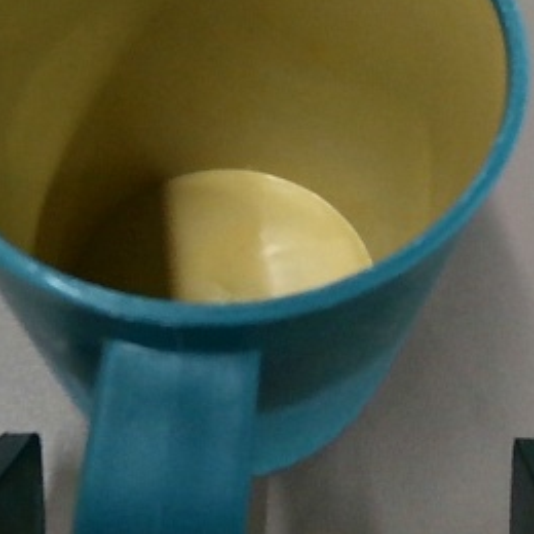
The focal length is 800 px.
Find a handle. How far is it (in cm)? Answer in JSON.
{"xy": [167, 465], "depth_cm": 8.3}
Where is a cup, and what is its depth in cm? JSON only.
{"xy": [208, 68], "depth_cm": 16.3}
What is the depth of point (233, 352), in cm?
8.9
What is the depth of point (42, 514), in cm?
14.9
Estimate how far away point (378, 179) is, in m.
0.171
